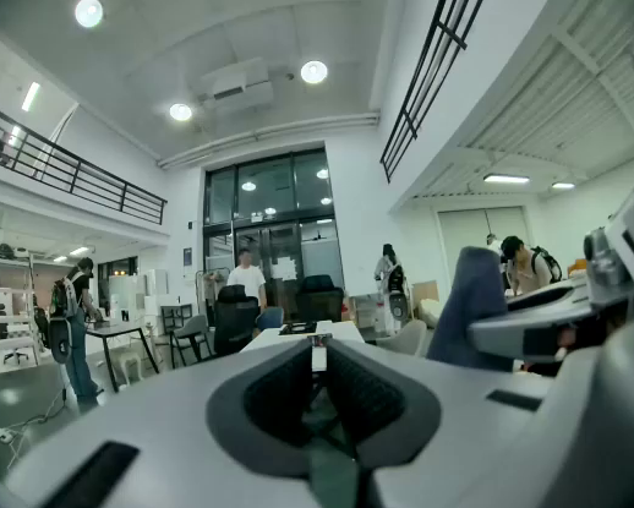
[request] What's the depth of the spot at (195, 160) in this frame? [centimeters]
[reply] 427.1 centimeters
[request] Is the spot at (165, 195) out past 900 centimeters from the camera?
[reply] no
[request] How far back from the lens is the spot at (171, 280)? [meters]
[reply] 4.142 meters
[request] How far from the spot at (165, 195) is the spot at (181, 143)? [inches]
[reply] 61.5 inches
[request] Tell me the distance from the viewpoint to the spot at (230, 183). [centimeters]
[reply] 475.1 centimeters
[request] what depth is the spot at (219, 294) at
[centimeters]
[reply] 176.5 centimeters
